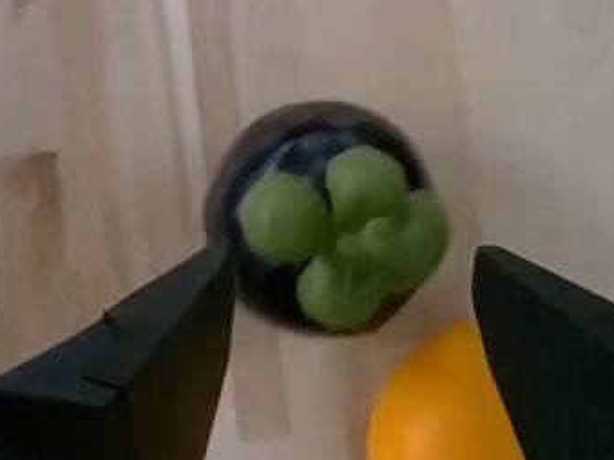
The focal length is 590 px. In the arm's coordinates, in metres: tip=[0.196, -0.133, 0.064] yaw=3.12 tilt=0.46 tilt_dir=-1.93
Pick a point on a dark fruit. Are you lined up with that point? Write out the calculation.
Dark fruit: at (325, 212)
Where the gripper would land: (348, 267)
Offset right in the image ≈ -0.005 m
Offset up in the image ≈ 0.012 m
Image right, in the arm's axes = (cos(yaw), sin(yaw)) = (cos(3.12), sin(3.12)) = (-1.000, 0.022)
Image up, in the arm's axes = (-sin(yaw), cos(yaw)) = (-0.022, -1.000)
Move = offset right × image right + offset up × image up = -0.005 × (-1.000, 0.022) + 0.012 × (-0.022, -1.000) = (0.005, -0.012) m
New position = tip + move = (0.196, -0.133) + (0.005, -0.012) = (0.201, -0.145) m
Distance to move = √(0.005² + (-0.012)²) = 0.013 m
Lined up (within 0.02 m)? 0.013 < 0.02, so yes
